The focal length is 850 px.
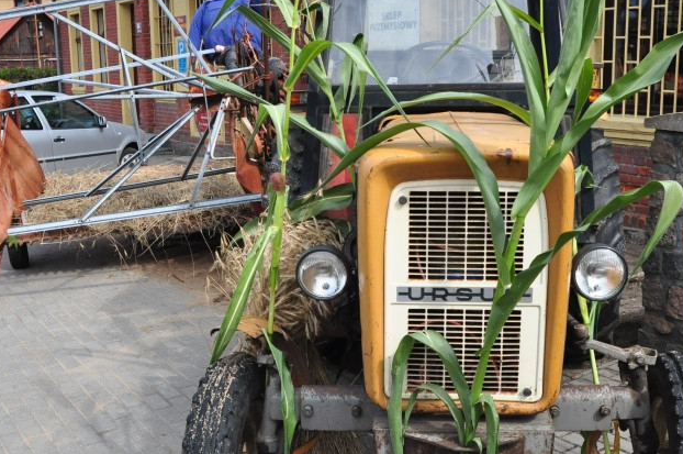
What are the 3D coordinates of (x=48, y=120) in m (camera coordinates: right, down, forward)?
(-4.04, -1.47, 11.71)

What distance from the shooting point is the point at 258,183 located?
7226 millimetres

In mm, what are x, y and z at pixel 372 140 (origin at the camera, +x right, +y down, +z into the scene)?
(95, -263, 2572)

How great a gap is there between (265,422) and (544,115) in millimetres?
1473

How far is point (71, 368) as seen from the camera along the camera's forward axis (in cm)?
553

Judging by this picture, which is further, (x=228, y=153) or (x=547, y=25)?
(x=228, y=153)

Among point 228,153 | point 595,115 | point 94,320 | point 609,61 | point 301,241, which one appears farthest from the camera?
point 228,153

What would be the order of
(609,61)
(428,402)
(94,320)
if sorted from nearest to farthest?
(428,402)
(94,320)
(609,61)

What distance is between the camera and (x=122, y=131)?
13.0m

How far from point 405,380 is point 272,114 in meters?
0.97

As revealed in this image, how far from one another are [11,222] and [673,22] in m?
6.11

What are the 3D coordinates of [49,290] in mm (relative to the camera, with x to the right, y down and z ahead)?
(-2572, 562, 7487)

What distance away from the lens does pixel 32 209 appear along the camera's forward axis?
25.4ft

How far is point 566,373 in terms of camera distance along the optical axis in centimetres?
356

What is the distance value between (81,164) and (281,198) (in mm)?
9583

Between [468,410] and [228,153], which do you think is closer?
[468,410]

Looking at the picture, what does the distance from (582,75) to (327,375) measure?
5.71 feet

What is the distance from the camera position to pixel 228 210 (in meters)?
7.67

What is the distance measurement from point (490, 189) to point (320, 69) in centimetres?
97

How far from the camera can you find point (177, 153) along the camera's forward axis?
1797cm

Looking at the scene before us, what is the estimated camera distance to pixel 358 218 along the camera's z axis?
273 cm

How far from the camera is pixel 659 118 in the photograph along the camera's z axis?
5.00m
